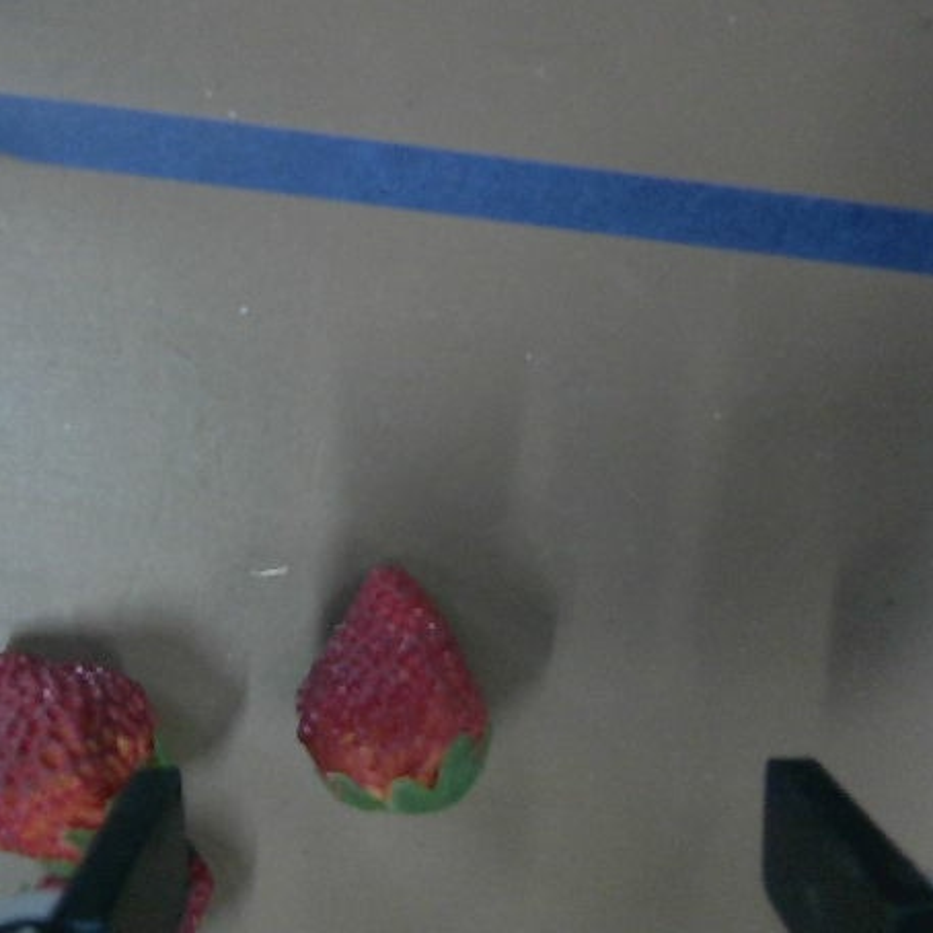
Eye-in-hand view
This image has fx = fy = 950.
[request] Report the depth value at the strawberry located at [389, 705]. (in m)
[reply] Around 0.148 m.
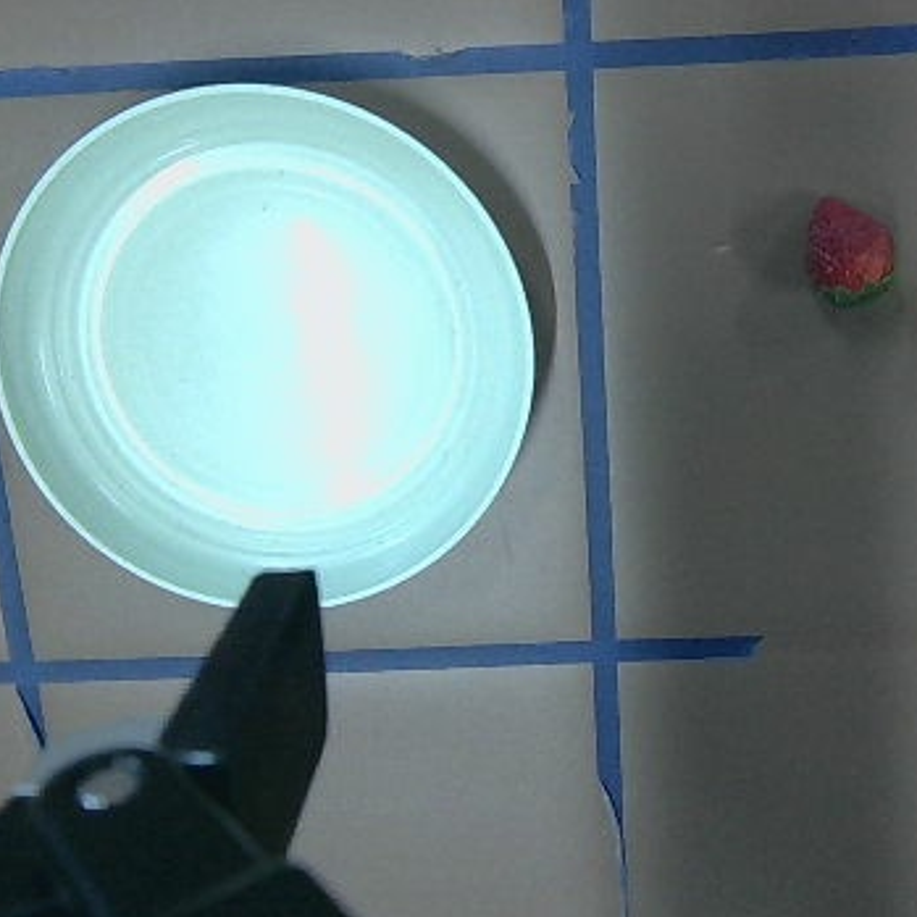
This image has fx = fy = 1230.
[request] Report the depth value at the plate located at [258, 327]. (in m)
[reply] Around 0.460 m.
